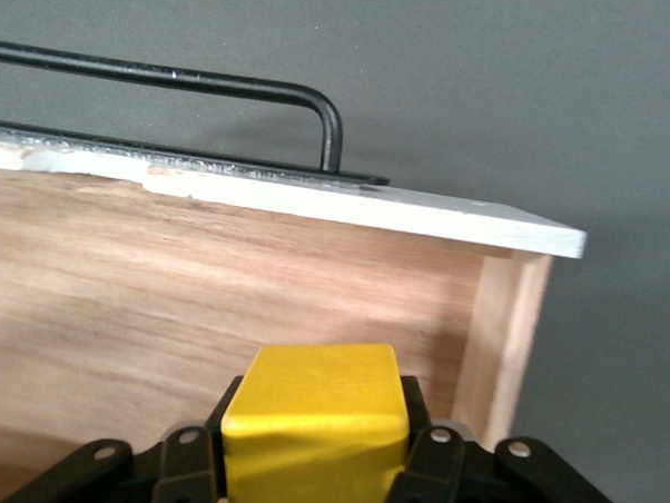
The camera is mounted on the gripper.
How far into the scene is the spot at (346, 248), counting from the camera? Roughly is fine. 20 centimetres
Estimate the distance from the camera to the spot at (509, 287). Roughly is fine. 16 centimetres
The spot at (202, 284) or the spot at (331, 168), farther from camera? The spot at (202, 284)
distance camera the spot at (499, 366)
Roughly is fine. 16 centimetres
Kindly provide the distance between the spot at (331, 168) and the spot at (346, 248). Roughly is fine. 5 centimetres
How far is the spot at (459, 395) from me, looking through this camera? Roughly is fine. 20 centimetres
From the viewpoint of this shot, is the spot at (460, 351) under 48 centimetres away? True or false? True
